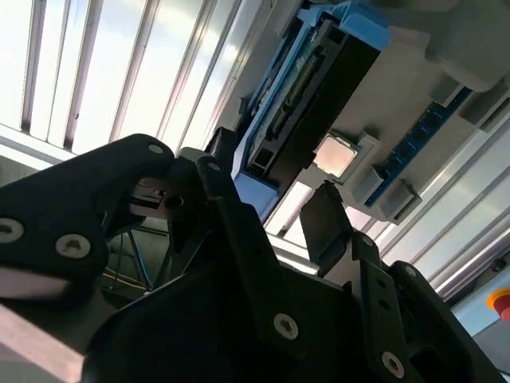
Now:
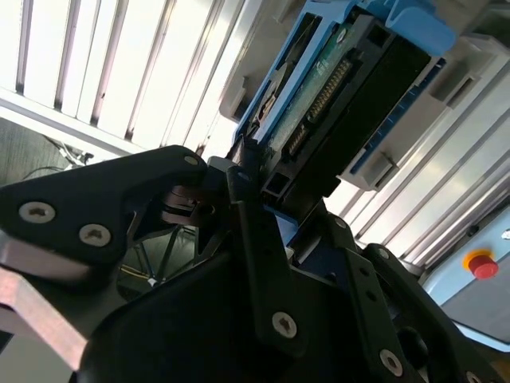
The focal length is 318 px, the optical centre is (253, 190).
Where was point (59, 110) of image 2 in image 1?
[27, 133]
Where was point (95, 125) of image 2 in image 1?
[69, 149]
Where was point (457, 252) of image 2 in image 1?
[481, 288]
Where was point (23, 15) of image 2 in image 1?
out of view
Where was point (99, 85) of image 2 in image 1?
[71, 105]
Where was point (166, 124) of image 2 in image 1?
hidden
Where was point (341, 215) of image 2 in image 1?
hidden
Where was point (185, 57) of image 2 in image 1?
[170, 73]
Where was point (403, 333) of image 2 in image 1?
on the gripper
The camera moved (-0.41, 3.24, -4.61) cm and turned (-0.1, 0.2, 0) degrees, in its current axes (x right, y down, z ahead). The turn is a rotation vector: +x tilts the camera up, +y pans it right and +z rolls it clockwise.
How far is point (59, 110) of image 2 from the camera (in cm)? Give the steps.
In image 1: (27, 133)
Lens distortion: small
Corrected for the turn = (27, 133) rotated by (0.1, -0.2, 0) degrees = (25, 132)
Disparity in x = 25 - 59 = -34 px
Pixels from centre = 25 - 253 = -228 px
Depth = (focal length * move right - pixels from centre * move ahead) / disparity = (318 * (-0.41) - (-228) * (-4.61)) / (-34) = (-130.38 - 1051.08) / (-34) = -1181.46 / (-34) = 34.7 cm
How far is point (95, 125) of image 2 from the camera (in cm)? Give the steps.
In image 1: (69, 149)
Lens distortion: small
Corrected for the turn = (69, 149) rotated by (0.1, -0.2, 0) degrees = (67, 148)
Disparity in x = 67 - 95 = -28 px
Pixels from centre = 67 - 253 = -186 px
Depth = (focal length * move right - pixels from centre * move ahead) / disparity = (318 * (-0.41) - (-186) * (-4.61)) / (-28) = (-130.38 - 857.46) / (-28) = -987.84 / (-28) = 35.3 cm
